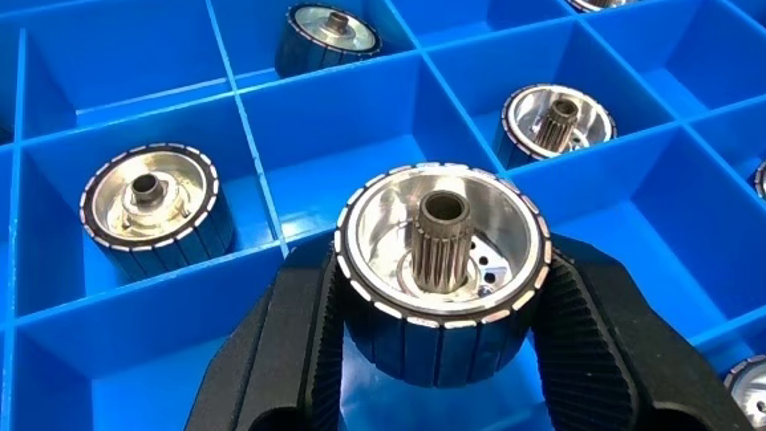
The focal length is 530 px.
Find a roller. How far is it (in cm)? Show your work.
Pixel: (442, 255)
Opposite edges: (443, 165), (443, 386)
Apparent span = 386 − 165 = 221 px
True span ≈ 3.8 cm
Distance from the camera = focal length × true span / apparent span = 530 × 3.8 / 221 = 9.1 cm
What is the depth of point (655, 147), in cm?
14.7
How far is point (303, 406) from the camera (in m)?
0.061
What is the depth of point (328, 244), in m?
0.092
